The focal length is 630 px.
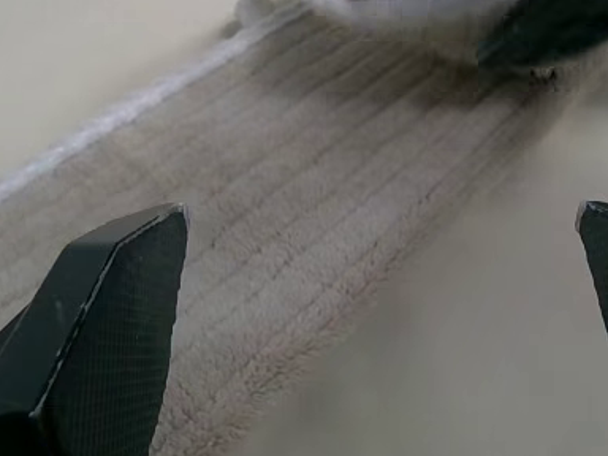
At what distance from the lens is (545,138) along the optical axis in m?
0.192

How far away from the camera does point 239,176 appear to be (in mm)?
184

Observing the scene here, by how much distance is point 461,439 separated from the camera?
13.7cm

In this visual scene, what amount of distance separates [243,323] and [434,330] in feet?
0.152

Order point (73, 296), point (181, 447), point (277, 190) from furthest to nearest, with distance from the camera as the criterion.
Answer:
1. point (277, 190)
2. point (181, 447)
3. point (73, 296)

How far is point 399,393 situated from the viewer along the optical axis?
14.4cm

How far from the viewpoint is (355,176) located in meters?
0.182

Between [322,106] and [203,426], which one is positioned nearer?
[203,426]

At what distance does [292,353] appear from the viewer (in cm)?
14.8

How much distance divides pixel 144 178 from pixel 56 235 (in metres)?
0.030

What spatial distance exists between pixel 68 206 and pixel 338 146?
81mm

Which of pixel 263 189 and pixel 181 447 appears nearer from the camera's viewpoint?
pixel 181 447

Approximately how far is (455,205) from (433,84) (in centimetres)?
5.4

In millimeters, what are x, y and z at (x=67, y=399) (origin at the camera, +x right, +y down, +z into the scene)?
(-23, 17, 63)

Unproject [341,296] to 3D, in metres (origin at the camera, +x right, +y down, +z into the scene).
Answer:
(0.009, 0.017, 0.157)

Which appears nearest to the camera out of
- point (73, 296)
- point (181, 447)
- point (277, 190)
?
point (73, 296)

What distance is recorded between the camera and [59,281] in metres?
0.073

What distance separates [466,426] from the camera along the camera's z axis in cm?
13.9

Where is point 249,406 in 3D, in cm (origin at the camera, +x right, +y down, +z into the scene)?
(-1.2, 3.9, 14.1)

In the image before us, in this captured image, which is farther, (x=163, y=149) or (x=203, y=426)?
(x=163, y=149)

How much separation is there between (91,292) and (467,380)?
0.101 metres

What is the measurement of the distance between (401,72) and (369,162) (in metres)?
0.047

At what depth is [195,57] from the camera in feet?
0.761
